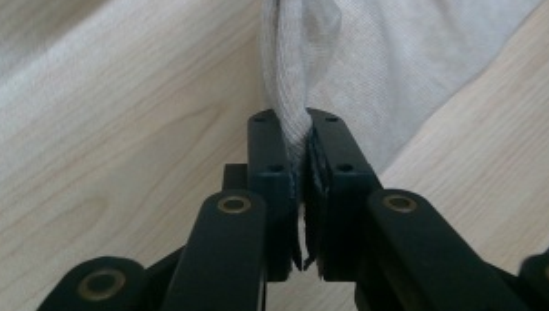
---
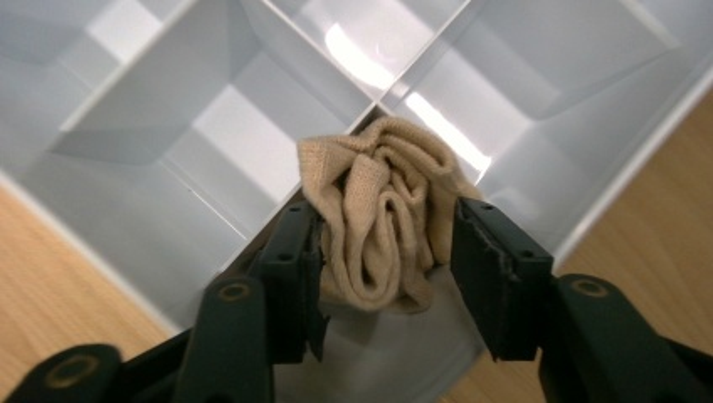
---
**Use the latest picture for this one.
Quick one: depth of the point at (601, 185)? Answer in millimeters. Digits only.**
98

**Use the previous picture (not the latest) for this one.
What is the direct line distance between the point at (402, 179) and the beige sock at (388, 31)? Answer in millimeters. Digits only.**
53

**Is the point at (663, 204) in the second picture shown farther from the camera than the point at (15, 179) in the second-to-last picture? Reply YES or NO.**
YES

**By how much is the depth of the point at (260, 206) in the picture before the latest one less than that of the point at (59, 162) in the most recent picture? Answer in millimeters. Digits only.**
32

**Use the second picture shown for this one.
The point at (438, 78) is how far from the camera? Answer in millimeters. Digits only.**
165

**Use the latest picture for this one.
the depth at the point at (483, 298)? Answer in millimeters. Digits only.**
76

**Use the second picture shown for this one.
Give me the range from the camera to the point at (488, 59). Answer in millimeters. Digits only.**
165

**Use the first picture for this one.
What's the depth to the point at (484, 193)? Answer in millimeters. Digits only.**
154

